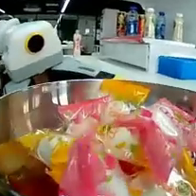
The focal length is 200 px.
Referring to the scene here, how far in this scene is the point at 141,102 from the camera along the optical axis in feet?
0.706

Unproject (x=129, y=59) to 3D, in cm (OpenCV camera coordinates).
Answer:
(18.3, -23.0, 115.4)

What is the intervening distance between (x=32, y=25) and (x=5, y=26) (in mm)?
42

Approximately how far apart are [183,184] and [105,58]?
1597 millimetres

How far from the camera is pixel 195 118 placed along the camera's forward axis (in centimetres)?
17.5

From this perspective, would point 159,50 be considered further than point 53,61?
Yes

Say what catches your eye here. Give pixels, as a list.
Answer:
- marshmallows (120,159)

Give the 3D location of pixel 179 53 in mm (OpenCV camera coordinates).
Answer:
(427, -236, 974)

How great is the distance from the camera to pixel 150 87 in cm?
21.7

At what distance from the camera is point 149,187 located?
0.101 m

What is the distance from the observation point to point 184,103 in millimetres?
194

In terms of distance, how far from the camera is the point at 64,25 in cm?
622.8

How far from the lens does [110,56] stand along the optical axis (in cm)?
149.6

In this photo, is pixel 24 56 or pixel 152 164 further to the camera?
pixel 24 56

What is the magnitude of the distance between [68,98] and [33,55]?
0.075 meters

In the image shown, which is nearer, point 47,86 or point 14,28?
point 47,86

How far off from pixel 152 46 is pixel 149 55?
1.76 inches

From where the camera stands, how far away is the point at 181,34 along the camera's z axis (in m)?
1.042
